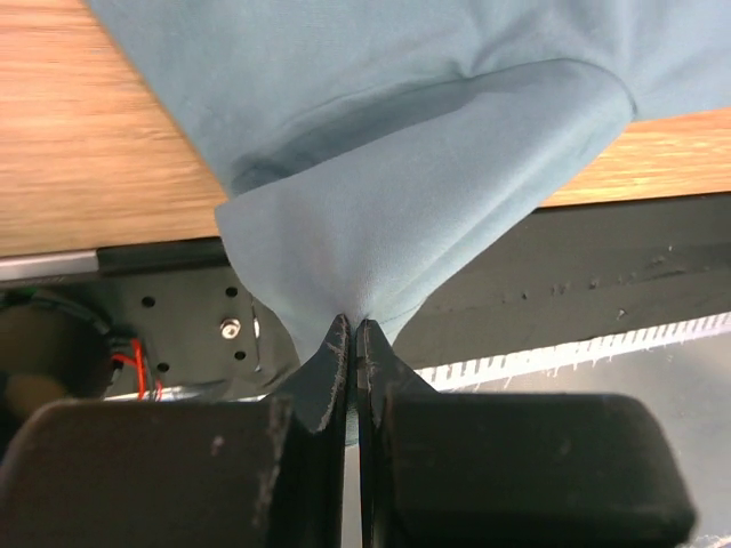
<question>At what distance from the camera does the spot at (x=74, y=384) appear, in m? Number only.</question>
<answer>0.177</answer>
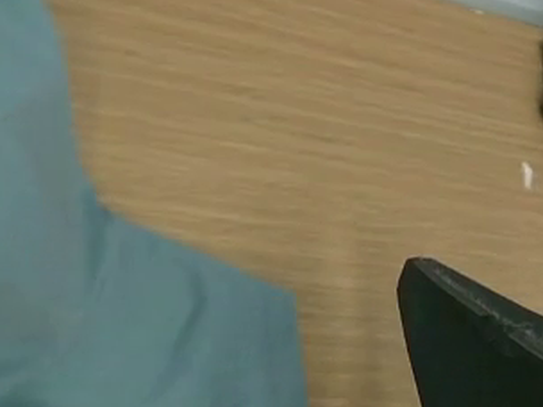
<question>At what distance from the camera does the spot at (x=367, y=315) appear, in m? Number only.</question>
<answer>0.593</answer>
